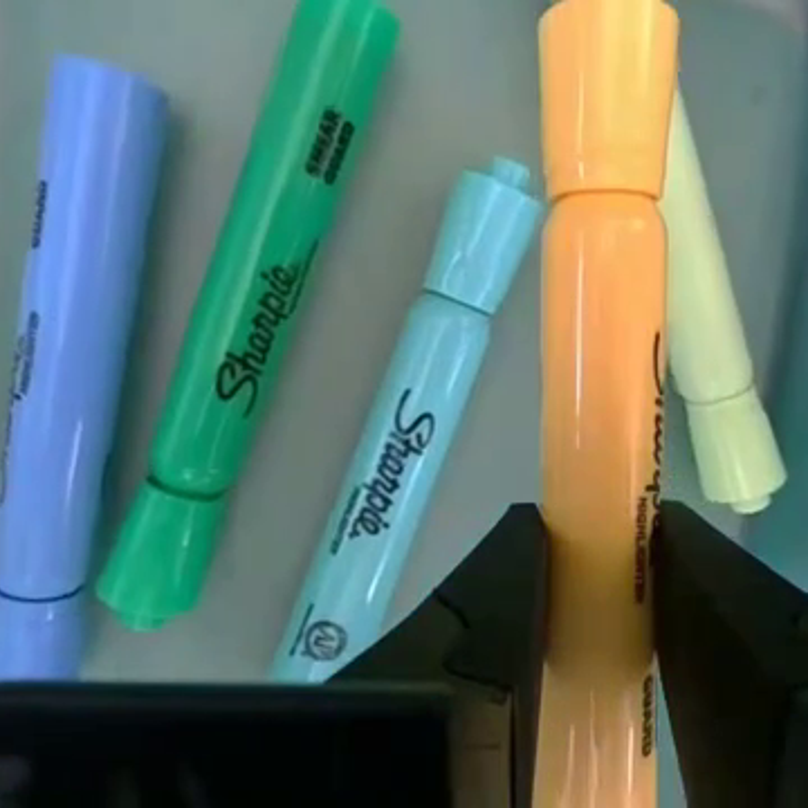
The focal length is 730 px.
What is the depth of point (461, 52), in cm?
14.6
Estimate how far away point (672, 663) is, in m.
0.072
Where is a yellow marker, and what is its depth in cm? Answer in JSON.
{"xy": [735, 445], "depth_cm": 15.7}
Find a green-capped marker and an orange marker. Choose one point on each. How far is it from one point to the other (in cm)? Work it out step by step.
Green-capped marker: pixel (342, 41), depth ≈ 12.3 cm
Orange marker: pixel (604, 37), depth ≈ 8.6 cm
Gap in the image plane ≈ 4.4 cm
Depth gap = 12.3 − 8.6 = 3.7 cm
Straight-line distance = √(gap in the image plane² + depth gap²) = √(4.4² + 3.7²) = 5.7 cm
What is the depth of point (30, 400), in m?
0.120
